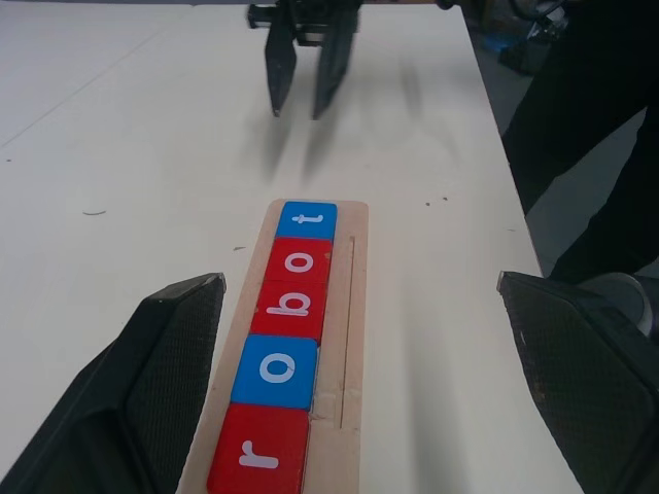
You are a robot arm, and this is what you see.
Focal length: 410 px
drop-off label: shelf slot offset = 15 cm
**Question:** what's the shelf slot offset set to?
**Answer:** 15 cm

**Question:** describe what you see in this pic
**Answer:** A wrist camera looks down past two dark gripper fingers at a wooden holder with red and blue letter tiles spelling "robot", with another black gripper at the far end of the table.

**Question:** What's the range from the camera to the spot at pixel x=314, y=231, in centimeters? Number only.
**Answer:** 23.7

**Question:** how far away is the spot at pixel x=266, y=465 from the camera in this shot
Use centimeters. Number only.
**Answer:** 14.2

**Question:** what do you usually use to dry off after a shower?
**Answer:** a towel

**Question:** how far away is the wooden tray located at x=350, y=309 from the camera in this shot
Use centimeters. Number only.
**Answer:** 20.6

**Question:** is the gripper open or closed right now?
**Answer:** open

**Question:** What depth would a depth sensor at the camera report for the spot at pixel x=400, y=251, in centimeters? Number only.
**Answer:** 23.8

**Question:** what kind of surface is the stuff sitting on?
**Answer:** a white tabletop

